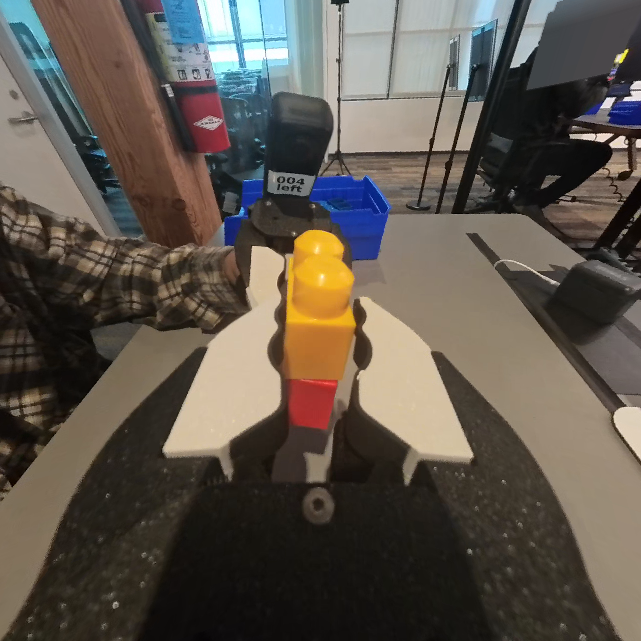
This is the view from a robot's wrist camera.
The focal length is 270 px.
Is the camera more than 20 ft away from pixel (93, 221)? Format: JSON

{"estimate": false}

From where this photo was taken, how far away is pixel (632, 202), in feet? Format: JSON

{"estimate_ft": 5.9}

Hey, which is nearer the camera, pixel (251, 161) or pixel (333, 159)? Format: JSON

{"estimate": "pixel (251, 161)"}

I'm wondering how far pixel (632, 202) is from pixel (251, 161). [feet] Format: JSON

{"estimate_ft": 9.5}

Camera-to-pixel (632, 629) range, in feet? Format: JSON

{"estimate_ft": 0.6}

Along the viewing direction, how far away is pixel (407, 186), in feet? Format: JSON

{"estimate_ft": 10.9}

